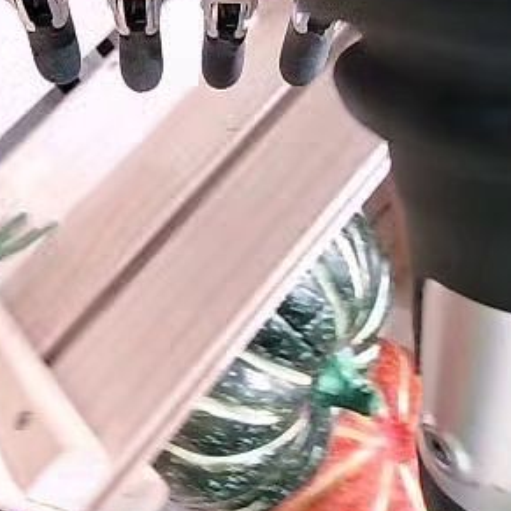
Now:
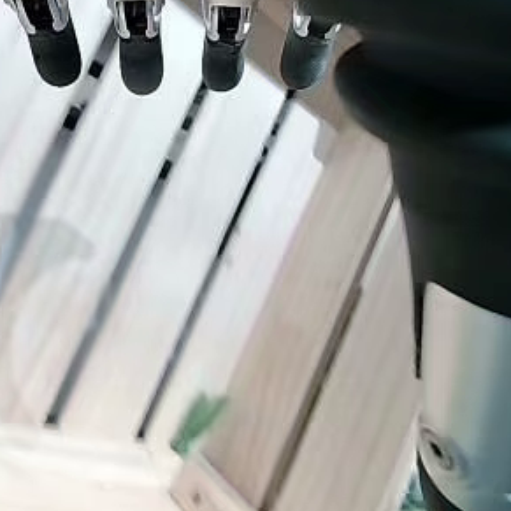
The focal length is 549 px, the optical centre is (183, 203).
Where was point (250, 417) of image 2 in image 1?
[73, 256]
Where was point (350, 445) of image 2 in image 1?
[186, 298]
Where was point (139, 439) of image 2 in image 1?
out of view
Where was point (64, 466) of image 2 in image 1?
out of view
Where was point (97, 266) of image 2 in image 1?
out of view
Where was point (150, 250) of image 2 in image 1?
out of view
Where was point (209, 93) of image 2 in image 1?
out of view
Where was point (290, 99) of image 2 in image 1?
out of view
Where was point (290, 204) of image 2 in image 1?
hidden
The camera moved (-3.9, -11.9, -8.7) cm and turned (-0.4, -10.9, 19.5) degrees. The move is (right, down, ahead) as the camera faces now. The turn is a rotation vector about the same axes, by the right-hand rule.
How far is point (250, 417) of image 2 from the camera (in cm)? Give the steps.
In image 1: (73, 256)
Lens distortion: small
With the camera's turn undone = (73, 256) rotated by (0.4, 10.9, -19.5) degrees = (200, 267)
Parallax in y = 267 - 417 = -150 px
Pixels from centre = 267 - 203 = 64 px
Depth = (focal length * move down - pixels from centre * move ahead) / parallax = (549 * (-11.9) - 64 * (-8.7)) / (-150) = (-6533.1 - (-556.8)) / (-150) = -5976.3 / (-150) = 39.8 cm
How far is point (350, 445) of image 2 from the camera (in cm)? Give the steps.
In image 1: (186, 298)
Lens distortion: small
With the camera's turn undone = (186, 298) rotated by (0.4, 10.9, -19.5) degrees = (322, 272)
Parallax in y = 272 - 445 = -173 px
Pixels from centre = 272 - 203 = 69 px
Depth = (focal length * move down - pixels from centre * move ahead) / parallax = (549 * (-11.9) - 69 * (-8.7)) / (-173) = (-6533.1 - (-600.3)) / (-173) = -5932.8 / (-173) = 34.3 cm
